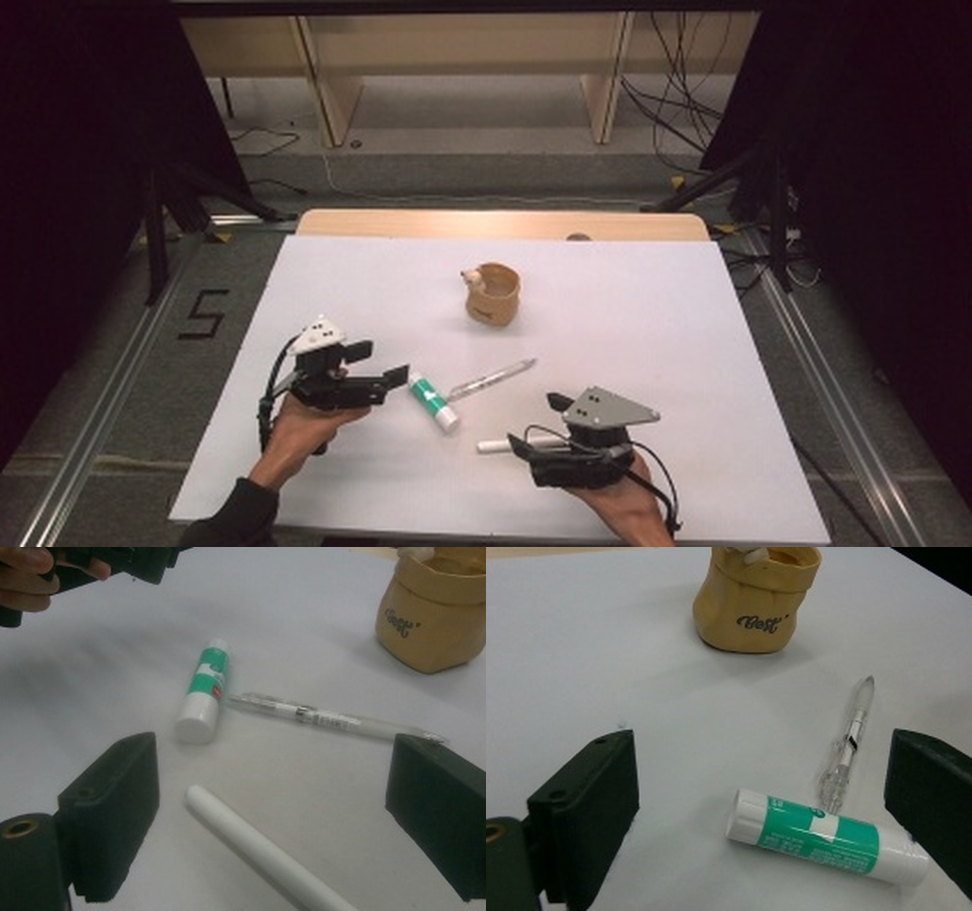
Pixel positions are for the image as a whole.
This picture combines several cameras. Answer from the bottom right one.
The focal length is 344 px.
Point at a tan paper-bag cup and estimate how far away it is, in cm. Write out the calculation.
Location: (759, 590)
Opposite edges: (707, 575), (798, 605)
Size in the image = √((798 - 707)² + (605 - 575)²) = 96 px
Actual size ≈ 7.0 cm
Distance = focal length × actual size / size in the image = 344 × 7.0 / 96 = 25.1 cm
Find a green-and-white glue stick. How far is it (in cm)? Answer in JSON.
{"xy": [827, 837], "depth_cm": 16.1}
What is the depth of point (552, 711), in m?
0.200
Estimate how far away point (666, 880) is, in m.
0.154
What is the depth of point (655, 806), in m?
0.176
